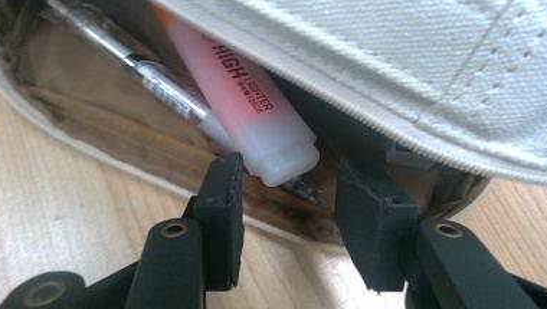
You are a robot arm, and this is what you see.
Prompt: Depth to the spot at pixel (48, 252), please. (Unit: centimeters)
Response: I'd say 11.4cm.

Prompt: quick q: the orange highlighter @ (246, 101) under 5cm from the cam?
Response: No.

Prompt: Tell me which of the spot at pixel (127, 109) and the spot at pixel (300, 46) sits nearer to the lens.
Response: The spot at pixel (300, 46) is nearer the lens.

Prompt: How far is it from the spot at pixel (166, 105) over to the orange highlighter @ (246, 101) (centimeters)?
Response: ~5.0cm

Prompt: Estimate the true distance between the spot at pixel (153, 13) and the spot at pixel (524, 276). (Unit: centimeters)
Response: 19.0cm

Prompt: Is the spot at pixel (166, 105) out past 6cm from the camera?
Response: Yes.

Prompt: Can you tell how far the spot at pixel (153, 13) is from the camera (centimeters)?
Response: The camera is 14.0cm from the spot at pixel (153, 13).

